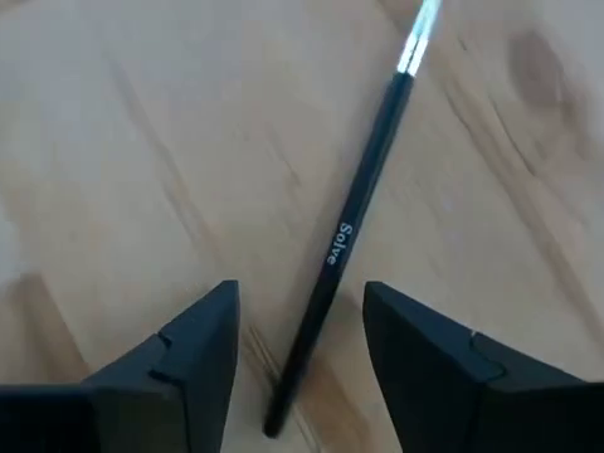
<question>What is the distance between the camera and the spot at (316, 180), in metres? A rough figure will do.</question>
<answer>Seen from the camera, the spot at (316, 180) lies at a depth of 0.11 m.</answer>
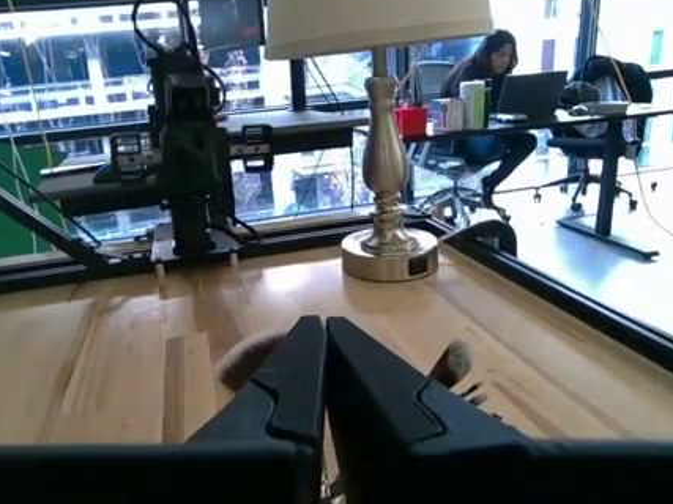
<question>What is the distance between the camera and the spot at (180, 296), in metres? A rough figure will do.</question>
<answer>Seen from the camera, the spot at (180, 296) lies at a depth of 0.64 m.</answer>
